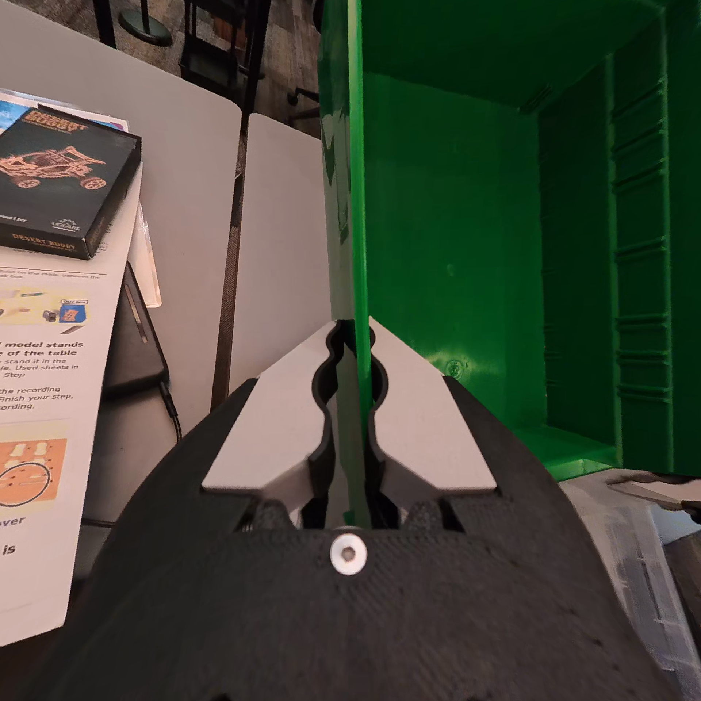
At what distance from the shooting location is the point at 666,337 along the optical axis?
0.576ft

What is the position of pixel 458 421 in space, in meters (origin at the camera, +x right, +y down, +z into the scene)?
(0.029, 0.019, 0.079)

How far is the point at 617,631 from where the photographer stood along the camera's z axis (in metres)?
0.04

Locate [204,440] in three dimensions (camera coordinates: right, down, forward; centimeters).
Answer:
(-3.7, 2.3, 7.4)

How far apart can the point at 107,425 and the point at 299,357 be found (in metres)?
0.22

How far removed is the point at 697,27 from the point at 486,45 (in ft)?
0.35

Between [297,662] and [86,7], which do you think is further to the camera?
[86,7]

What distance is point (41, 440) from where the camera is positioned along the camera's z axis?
0.17 meters

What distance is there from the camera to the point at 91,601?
0.05 m

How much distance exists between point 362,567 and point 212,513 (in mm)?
32

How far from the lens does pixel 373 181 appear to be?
0.19 meters

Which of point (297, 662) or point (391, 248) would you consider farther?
point (391, 248)

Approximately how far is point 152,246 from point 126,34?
218.5cm

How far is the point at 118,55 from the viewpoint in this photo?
16.86 inches

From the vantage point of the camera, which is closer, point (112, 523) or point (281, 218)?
point (112, 523)

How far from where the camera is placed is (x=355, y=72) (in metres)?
0.10

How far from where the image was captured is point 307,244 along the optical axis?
428 millimetres

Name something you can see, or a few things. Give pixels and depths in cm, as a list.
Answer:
- dark box [64, 182]: 26.5 cm
- green bin [455, 235]: 20.8 cm
- white desk [182, 159]: 39.1 cm
